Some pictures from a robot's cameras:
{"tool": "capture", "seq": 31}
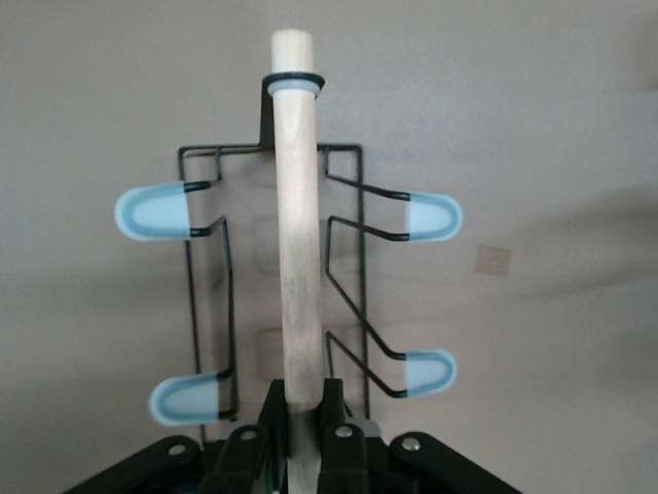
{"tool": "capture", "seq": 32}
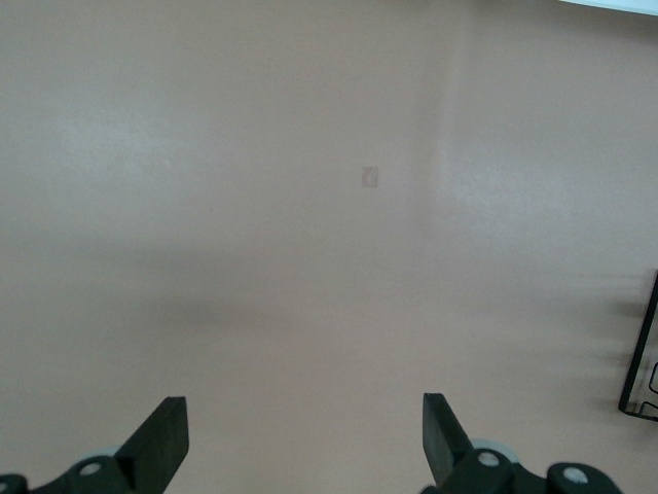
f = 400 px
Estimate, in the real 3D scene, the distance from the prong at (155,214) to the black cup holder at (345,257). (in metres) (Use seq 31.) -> 0.197
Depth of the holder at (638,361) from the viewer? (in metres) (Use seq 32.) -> 0.591
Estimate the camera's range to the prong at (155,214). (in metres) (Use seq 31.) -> 0.143
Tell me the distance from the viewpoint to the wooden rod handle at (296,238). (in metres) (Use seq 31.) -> 0.133
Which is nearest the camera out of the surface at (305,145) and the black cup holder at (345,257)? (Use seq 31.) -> surface at (305,145)
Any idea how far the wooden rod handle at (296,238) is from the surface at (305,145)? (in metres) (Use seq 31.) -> 0.031
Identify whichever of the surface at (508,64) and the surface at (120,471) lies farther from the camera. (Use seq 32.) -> surface at (508,64)
